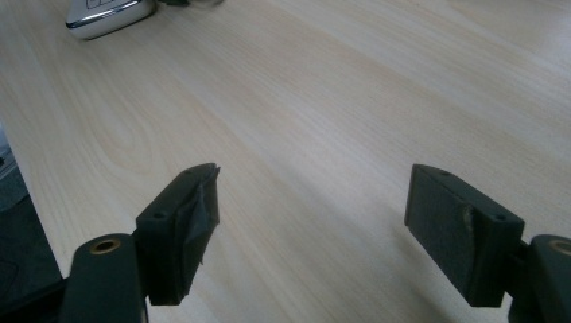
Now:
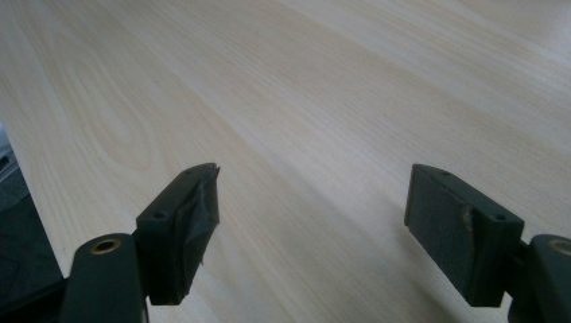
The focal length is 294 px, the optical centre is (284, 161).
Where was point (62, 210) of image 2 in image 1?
[62, 213]
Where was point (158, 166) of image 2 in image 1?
[158, 169]
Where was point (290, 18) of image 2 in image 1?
[290, 24]
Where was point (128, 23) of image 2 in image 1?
[129, 27]
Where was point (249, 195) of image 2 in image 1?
[250, 199]
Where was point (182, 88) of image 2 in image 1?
[183, 92]
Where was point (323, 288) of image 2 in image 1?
[323, 291]
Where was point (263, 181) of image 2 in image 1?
[263, 184]
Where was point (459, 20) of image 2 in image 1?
[456, 28]
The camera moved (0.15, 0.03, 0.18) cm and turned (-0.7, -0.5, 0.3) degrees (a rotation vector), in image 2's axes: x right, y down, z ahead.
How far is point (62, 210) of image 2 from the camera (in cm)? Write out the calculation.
In image 1: (62, 213)
Lens distortion: small
Corrected for the turn = (62, 213) rotated by (0.7, 0.5, -0.3) degrees = (67, 210)
Parallax in x = 67 - 62 = 5 px, too small to triangulate
Estimated depth ≈ 16.5 cm
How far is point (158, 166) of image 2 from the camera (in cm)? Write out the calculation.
In image 1: (158, 169)
Lens distortion: small
Corrected for the turn = (158, 169) rotated by (0.7, 0.5, -0.3) degrees = (161, 166)
Parallax in x = 161 - 158 = 3 px, too small to triangulate
Estimated depth ≈ 16.3 cm
